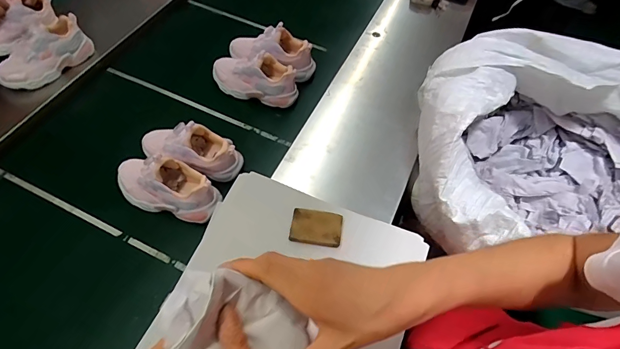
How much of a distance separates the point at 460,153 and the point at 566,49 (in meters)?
0.384

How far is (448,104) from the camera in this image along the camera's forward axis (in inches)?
25.53

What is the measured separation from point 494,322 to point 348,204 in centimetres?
30.9

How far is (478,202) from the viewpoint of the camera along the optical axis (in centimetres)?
60.8

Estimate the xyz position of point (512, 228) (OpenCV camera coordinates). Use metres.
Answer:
(0.312, 0.083, 0.575)

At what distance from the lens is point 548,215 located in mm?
774

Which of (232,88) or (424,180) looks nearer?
(424,180)

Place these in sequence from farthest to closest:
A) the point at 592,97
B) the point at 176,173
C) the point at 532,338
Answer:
the point at 592,97 > the point at 176,173 > the point at 532,338

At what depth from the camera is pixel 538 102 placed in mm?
814

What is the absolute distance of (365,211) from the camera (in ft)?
2.194

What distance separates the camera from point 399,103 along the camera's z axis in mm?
849

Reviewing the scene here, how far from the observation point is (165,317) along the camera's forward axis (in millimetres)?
282

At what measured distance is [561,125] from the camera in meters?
0.839

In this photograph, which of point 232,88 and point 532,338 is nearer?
point 532,338

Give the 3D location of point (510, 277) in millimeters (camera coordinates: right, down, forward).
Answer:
(177, 90, 328)

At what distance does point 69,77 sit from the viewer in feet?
2.699

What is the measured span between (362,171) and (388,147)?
0.089m

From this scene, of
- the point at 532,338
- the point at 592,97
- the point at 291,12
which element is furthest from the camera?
the point at 291,12

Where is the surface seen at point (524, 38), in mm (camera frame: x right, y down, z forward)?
(449, -284, 778)

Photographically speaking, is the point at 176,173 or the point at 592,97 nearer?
the point at 176,173

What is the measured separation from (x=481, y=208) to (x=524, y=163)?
0.282 meters

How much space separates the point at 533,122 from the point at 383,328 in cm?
74.7

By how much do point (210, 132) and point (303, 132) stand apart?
0.589 ft
